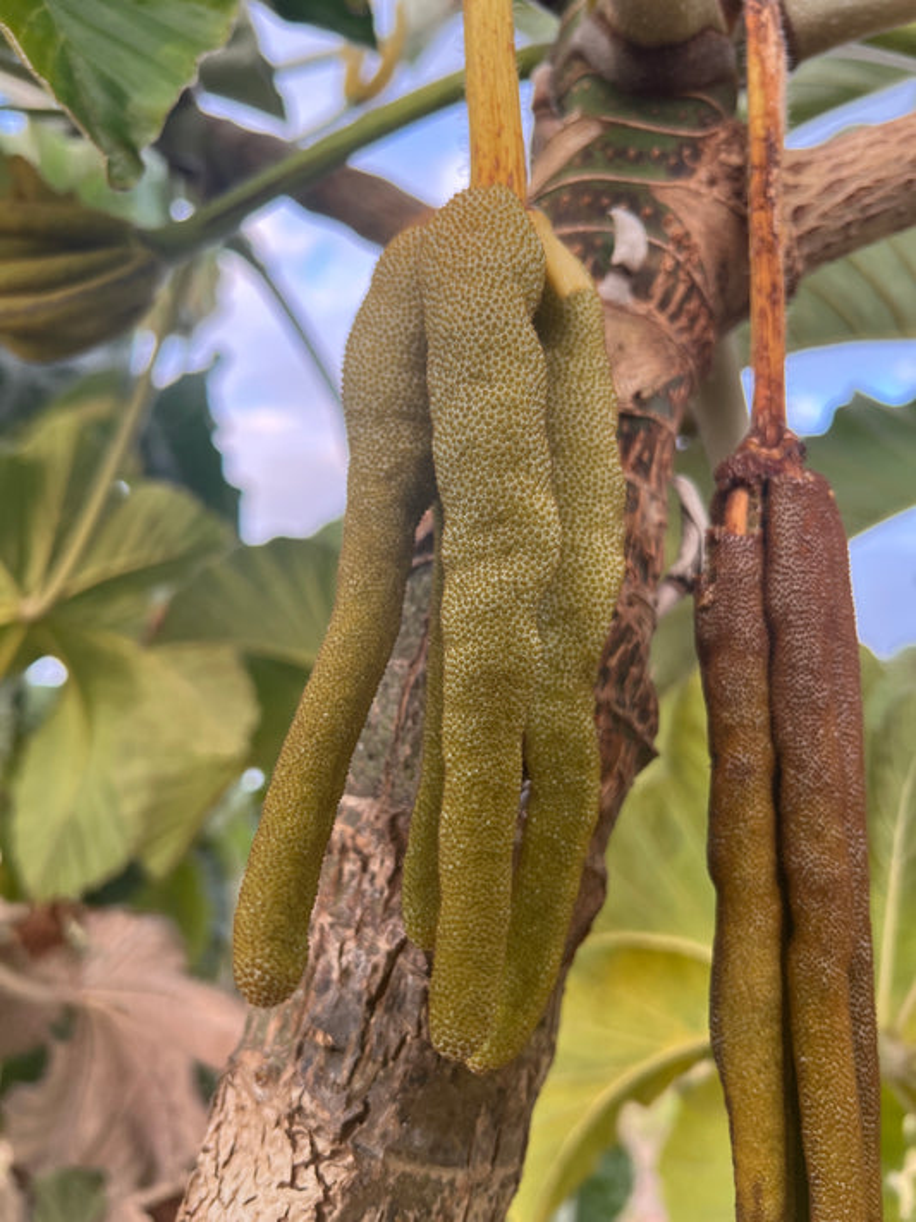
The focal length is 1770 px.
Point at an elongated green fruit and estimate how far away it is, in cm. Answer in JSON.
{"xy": [483, 573], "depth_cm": 26.9}
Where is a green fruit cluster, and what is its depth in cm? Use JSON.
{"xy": [504, 619], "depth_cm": 26.7}
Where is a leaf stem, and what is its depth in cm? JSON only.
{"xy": [313, 164], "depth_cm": 40.8}
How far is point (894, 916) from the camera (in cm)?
42.1
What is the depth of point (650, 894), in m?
0.449
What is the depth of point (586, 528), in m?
0.280
